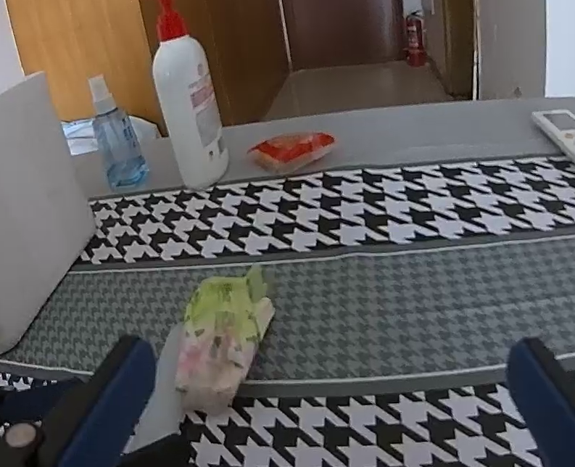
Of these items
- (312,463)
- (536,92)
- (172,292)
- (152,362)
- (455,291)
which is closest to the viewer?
(152,362)

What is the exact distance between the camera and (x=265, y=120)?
110.60 inches

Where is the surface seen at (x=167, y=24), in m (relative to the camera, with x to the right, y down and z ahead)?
(-0.113, -0.188, 0.363)

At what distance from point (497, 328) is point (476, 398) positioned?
0.05 meters

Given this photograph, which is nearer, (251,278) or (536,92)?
(251,278)

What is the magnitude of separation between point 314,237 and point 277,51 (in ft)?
10.76

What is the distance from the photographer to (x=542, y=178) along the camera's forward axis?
13.22 inches

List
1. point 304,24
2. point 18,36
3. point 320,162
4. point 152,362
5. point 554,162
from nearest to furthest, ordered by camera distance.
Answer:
point 152,362
point 554,162
point 320,162
point 18,36
point 304,24

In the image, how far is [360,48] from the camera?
357.9cm

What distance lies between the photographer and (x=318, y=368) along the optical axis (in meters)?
0.23

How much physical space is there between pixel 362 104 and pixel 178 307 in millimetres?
2677

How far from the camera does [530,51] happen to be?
119.8cm

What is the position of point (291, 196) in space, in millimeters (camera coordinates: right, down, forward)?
(4, -32, 386)

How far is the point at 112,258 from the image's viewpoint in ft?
1.17

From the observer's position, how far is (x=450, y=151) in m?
0.41

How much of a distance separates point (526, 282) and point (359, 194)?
0.16 meters

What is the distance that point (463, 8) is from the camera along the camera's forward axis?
2.29 metres

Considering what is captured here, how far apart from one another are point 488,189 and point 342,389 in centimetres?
21.9

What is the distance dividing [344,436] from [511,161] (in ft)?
0.99

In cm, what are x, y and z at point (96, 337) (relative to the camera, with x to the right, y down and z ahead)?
(-13.2, 7.1, 27.9)

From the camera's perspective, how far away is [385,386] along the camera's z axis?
0.21m

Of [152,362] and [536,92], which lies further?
[536,92]

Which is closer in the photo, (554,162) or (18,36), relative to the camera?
(554,162)
